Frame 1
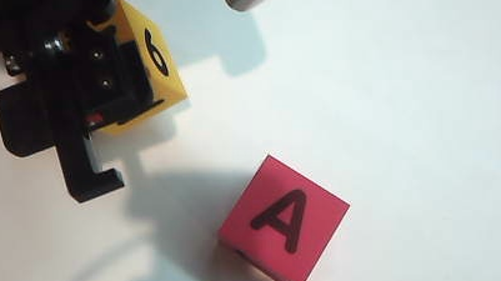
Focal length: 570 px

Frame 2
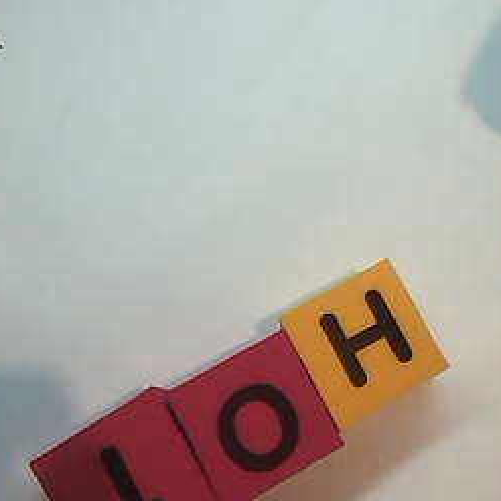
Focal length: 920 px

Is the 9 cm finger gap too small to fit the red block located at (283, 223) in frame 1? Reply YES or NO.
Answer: NO
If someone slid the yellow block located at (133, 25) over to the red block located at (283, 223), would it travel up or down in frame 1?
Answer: down
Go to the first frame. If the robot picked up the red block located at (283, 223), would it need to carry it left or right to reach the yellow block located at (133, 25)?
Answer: left
